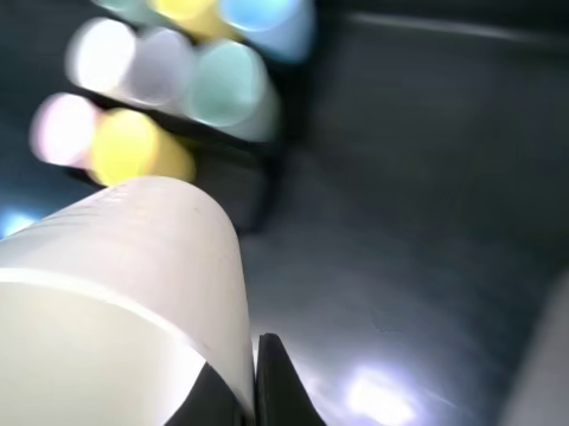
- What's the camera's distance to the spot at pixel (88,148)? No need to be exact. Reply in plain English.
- Somewhere near 38 centimetres.
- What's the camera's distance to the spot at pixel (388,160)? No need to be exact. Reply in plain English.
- Somewhere near 36 centimetres.
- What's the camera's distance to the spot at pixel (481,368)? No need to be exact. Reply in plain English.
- Somewhere near 32 centimetres.
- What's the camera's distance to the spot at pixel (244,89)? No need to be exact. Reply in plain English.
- Somewhere near 32 centimetres.
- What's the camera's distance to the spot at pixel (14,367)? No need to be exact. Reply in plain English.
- Somewhere near 10 centimetres.
